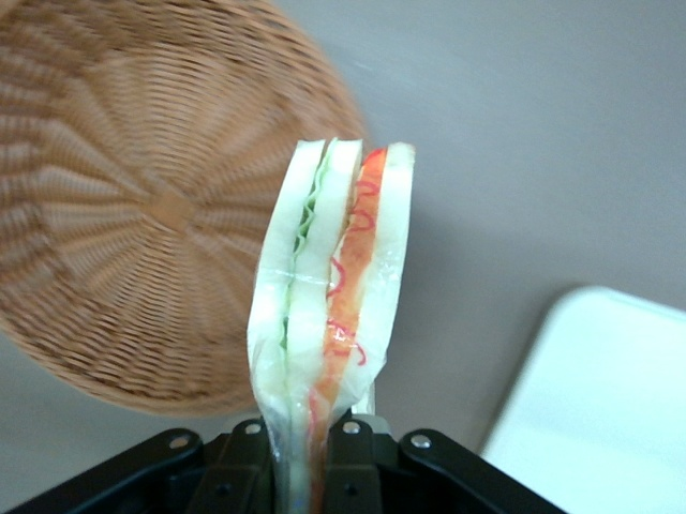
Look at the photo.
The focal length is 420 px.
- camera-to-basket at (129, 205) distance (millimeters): 309
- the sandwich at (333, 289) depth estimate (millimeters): 133
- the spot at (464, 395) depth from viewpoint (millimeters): 336
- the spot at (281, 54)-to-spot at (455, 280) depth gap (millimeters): 72
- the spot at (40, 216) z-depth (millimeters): 310
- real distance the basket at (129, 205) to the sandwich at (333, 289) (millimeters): 241
